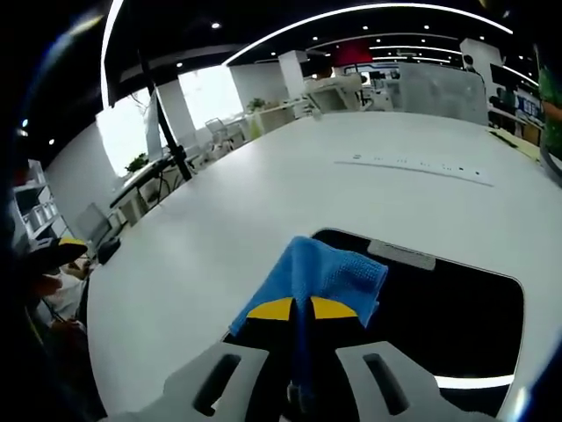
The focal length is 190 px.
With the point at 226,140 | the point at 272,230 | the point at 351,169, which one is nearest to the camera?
the point at 272,230

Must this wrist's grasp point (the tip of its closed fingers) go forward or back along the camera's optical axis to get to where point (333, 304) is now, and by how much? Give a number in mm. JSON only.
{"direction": "back", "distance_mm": 33}

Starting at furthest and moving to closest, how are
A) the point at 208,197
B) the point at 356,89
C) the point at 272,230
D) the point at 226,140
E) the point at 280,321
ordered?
the point at 226,140 → the point at 356,89 → the point at 208,197 → the point at 272,230 → the point at 280,321

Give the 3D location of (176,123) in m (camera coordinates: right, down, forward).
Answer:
(-2.785, -2.223, 3.434)

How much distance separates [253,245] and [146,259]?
0.21 meters

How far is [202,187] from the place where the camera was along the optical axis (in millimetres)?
420

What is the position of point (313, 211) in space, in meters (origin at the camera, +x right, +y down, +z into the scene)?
(0.027, -0.005, 0.225)

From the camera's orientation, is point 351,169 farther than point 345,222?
Yes

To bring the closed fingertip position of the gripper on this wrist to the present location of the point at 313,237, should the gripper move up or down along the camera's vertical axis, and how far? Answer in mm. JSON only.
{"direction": "up", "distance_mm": 34}

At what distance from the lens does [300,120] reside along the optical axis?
84.4 cm

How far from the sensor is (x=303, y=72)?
9.626 feet

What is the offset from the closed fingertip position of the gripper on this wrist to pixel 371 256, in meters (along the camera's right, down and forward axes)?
(0.056, -0.021, 0.017)

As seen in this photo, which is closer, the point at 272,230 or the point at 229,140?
the point at 272,230

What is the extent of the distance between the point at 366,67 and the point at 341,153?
6.17 metres

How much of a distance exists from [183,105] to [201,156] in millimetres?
1504

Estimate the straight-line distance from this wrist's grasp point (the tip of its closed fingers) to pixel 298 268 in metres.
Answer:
0.02

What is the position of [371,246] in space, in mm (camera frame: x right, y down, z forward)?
(70, 27, 152)

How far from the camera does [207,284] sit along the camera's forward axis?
17.2cm

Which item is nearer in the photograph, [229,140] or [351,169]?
[351,169]

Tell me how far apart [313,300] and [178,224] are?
11.83 inches

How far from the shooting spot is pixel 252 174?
0.38m

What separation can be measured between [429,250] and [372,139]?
13.35 inches

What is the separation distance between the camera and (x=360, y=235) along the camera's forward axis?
0.17 m

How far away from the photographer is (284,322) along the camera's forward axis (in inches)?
3.14

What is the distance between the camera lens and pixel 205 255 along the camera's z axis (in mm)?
212

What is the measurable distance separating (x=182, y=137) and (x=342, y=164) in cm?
468.2

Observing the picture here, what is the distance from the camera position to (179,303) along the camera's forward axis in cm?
15.7
